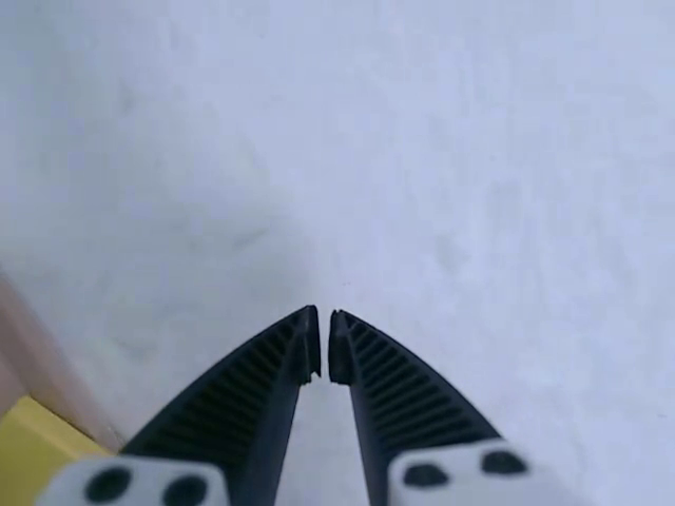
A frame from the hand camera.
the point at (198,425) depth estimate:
9 cm.
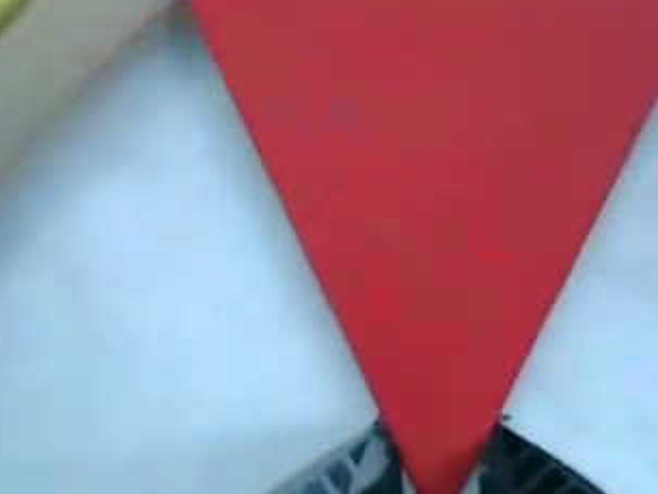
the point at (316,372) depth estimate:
13 cm.
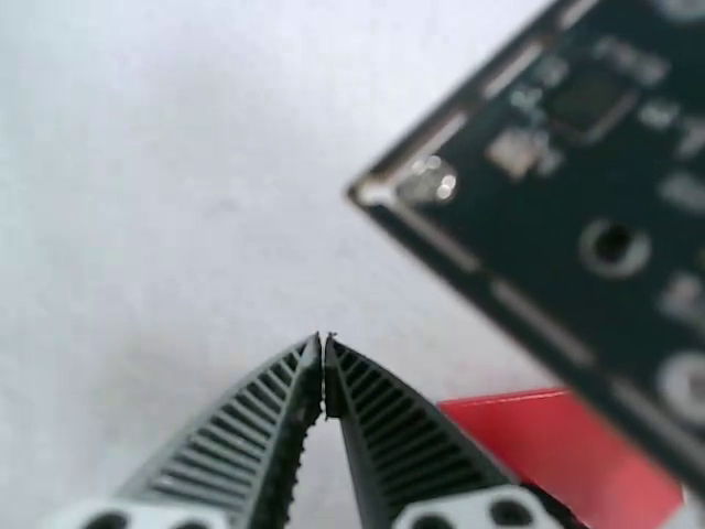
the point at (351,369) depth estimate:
11 cm.
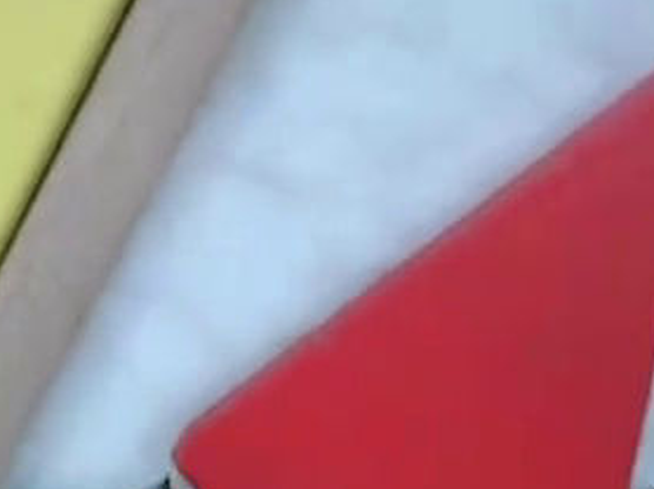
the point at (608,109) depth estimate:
12 cm.
